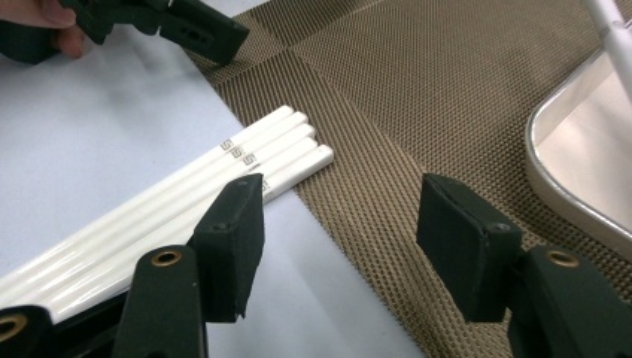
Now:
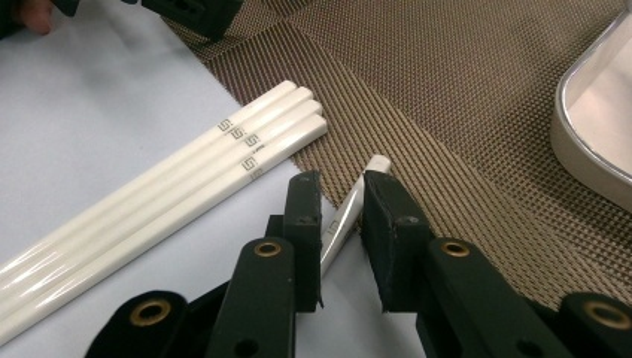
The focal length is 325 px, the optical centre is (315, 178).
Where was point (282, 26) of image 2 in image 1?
[286, 54]
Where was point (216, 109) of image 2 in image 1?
[221, 130]
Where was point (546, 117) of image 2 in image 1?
[524, 145]
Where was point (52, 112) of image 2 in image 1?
[79, 128]
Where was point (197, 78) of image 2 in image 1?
[206, 100]
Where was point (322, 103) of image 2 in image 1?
[317, 127]
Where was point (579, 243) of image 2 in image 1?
hidden
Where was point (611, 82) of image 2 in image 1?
[588, 114]
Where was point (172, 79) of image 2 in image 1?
[184, 101]
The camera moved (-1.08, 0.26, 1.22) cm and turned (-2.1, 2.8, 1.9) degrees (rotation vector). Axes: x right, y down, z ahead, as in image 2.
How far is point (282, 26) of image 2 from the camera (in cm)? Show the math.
Same point in image 1: (286, 54)
Lens distortion: small
Corrected for the turn = (286, 54) rotated by (2.1, -2.8, -1.9) degrees = (265, 41)
Shift in x = 265 − 282 = -17 px
Pixels from centre = 265 − 315 = -50 px
Depth = (focal length × move right − pixels from centre × move ahead) / shift = (325 × (-1.08) − (-50) × 1.22) / (-17) = (-351 − (-61)) / (-17) = -290 / (-17) = 17.1 cm
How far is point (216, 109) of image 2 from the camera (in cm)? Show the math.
Same point in image 1: (221, 130)
Lens distortion: small
Corrected for the turn = (221, 130) rotated by (2.1, -2.8, -1.9) degrees = (201, 120)
Shift in x = 201 − 216 = -15 px
Pixels from centre = 201 − 315 = -114 px
Depth = (focal length × move right − pixels from centre × move ahead) / shift = (325 × (-1.08) − (-114) × 1.22) / (-15) = (-351 − (-139.08)) / (-15) = -211.92 / (-15) = 14.1 cm
